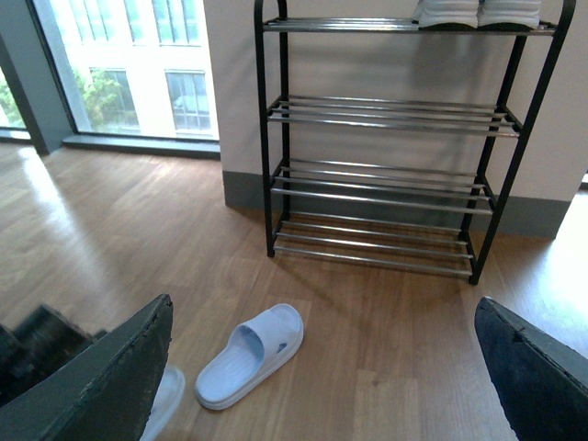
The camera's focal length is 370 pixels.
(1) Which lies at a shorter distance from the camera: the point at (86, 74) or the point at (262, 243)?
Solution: The point at (262, 243)
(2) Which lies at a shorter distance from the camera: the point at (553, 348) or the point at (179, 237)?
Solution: The point at (553, 348)
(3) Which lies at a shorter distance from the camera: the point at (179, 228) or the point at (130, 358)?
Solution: The point at (130, 358)
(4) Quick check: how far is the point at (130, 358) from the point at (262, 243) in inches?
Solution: ~37.9 in
